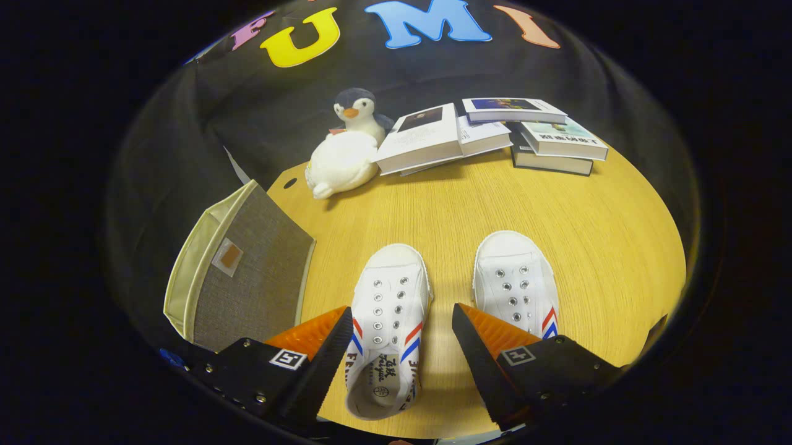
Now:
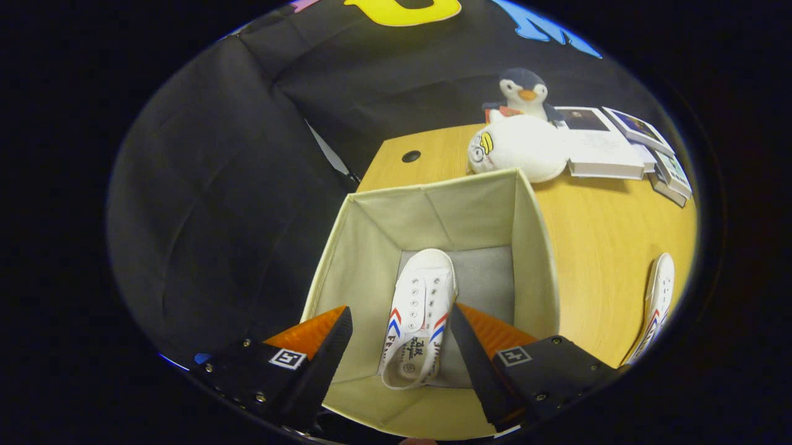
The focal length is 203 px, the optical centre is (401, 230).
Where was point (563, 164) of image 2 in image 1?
[364, 166]
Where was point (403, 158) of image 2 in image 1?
[285, 185]
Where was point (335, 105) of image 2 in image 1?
[248, 142]
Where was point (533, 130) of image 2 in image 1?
[340, 144]
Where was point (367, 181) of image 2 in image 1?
hidden
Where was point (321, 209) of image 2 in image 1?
hidden
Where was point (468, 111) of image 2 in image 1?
hidden
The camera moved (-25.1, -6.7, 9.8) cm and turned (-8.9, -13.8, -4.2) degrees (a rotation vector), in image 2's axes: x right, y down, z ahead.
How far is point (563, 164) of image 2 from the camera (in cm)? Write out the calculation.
Match in image 1: (364, 166)
Lens distortion: too large to triangulate
Depth ~ 25.5 cm
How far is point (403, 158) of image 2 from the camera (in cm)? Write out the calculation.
Match in image 1: (285, 185)
Lens distortion: too large to triangulate
Depth ~ 57.5 cm
